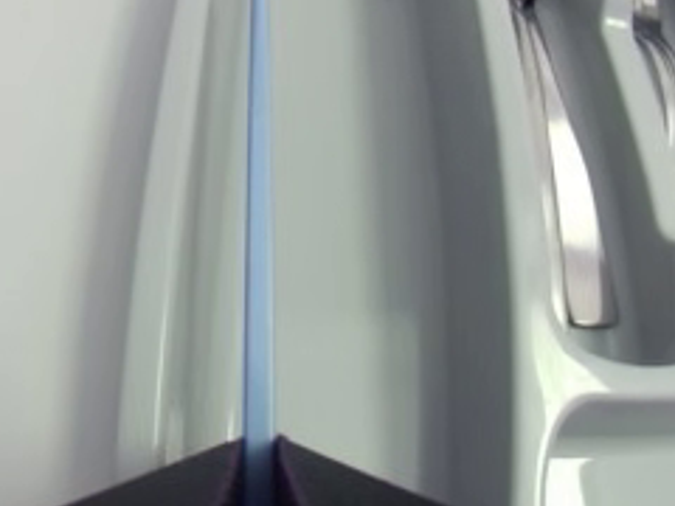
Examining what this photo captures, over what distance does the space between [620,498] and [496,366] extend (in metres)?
0.06

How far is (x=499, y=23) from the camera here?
16.7 cm

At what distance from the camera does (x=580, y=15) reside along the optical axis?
0.746ft

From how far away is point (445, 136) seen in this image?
0.19m

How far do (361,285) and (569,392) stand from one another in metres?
0.07

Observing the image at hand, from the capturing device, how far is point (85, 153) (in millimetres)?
197

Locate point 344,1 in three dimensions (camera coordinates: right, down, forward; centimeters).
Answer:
(0.4, -9.8, 23.5)

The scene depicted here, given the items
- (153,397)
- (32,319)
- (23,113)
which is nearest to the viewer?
(153,397)

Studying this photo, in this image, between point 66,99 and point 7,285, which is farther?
point 66,99

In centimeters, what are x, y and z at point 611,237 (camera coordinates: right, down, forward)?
(9.0, -0.6, 19.7)

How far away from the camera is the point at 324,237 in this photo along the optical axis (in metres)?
0.19

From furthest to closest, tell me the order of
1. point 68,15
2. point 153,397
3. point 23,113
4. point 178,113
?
1. point 68,15
2. point 23,113
3. point 178,113
4. point 153,397

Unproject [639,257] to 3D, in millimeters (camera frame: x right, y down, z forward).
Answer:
(94, 0, 183)

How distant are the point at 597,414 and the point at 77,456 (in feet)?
0.45

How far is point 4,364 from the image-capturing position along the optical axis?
165 millimetres

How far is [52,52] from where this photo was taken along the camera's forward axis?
0.21 m

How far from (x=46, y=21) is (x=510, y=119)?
0.588ft

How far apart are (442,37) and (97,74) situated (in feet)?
0.39

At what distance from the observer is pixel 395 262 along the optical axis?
0.19 metres

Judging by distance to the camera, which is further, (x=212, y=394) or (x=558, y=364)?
(x=212, y=394)

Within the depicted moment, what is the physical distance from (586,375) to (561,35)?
6.16 inches

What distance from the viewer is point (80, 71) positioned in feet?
0.69
